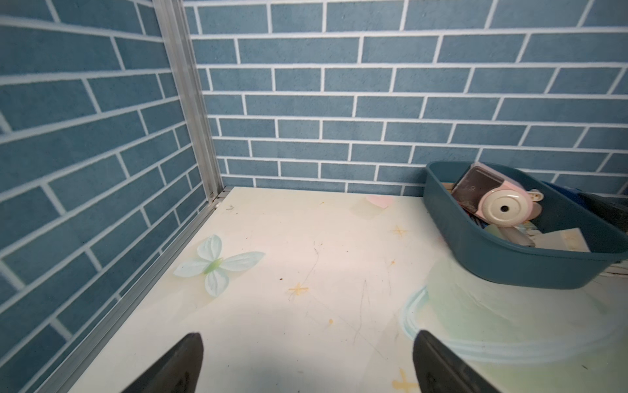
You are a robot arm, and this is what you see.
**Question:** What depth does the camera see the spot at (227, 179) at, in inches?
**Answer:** 19.8 inches.

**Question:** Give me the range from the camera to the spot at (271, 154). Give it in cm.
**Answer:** 46.3 centimeters.

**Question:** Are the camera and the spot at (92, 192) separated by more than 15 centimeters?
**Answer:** Yes.

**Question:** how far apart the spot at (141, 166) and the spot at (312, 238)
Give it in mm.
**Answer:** 289 millimeters.

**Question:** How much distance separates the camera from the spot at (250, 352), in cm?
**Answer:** 21.2 centimeters.

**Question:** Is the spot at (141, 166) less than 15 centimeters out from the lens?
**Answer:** No.

